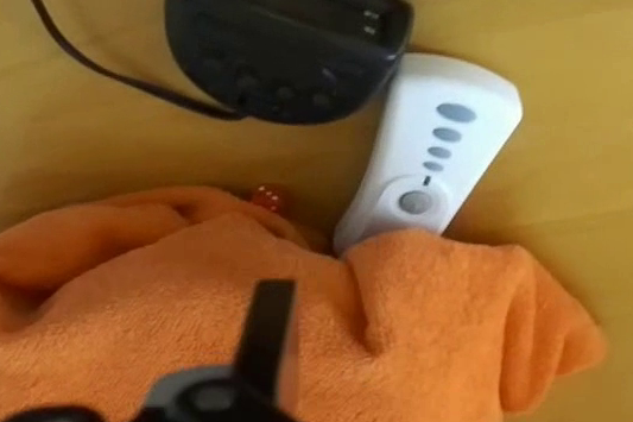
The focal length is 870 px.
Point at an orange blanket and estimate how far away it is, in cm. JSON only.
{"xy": [99, 298], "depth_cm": 36.8}
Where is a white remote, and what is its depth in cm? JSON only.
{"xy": [453, 114], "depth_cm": 37.5}
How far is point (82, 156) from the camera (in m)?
0.431
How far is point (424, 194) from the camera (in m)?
0.402
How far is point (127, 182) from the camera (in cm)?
44.2
